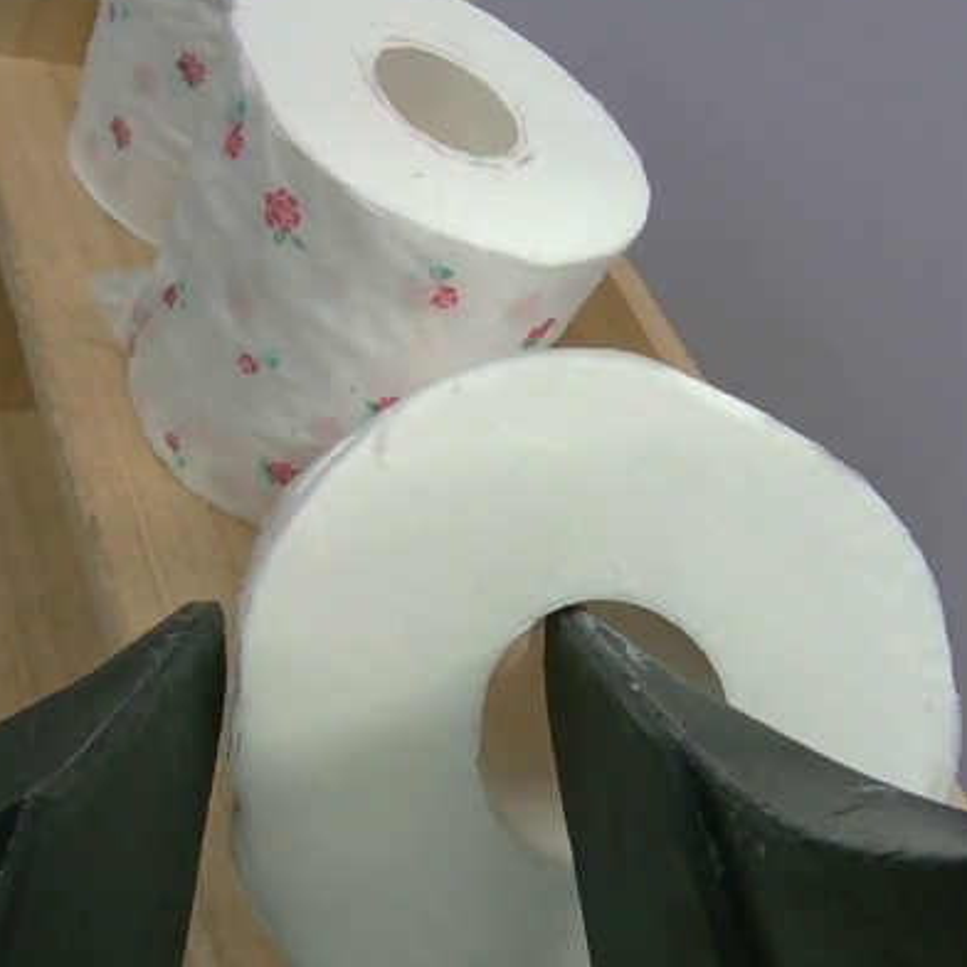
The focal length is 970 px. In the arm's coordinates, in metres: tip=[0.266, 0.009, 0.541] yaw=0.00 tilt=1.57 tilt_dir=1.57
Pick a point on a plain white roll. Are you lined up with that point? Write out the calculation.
Plain white roll: at (667, 524)
Where the gripper would land if lowered straight down: (380, 607)
Gap right in the image ~ 0.027 m
Gap up in the image ~ -0.002 m
Image right, in the arm's axes = (cos(yaw), sin(yaw)) = (cos(0.00), sin(0.00)) = (1.000, 0.000)
Image up, in the arm's axes = (-sin(yaw), cos(yaw)) = (0.000, 1.000)
Move = gap right * image right + gap up * image up = 0.027 * (1.000, 0.000) + (-0.002) * (0.000, 1.000) = (0.027, -0.002) m
Goal = tip + move = (0.266, 0.009) + (0.027, -0.002) = (0.293, 0.007) m
Length of the move = sqrt(0.027**2 + (-0.002)**2) = 0.027 m
Lined up (within 0.02 m)? 0.027 >= 0.02, so no
